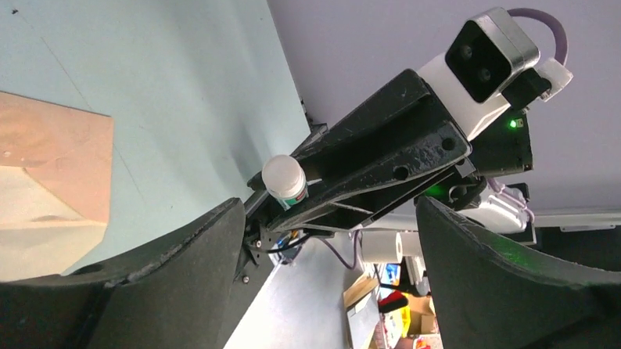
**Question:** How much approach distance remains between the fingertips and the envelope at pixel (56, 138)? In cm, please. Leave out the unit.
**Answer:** 13.5

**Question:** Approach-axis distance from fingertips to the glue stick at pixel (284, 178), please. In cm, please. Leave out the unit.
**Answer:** 1.2

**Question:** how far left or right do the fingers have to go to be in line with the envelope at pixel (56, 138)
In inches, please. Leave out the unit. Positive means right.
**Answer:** -10.0

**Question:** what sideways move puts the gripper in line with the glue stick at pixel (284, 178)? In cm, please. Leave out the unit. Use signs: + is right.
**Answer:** -2.1

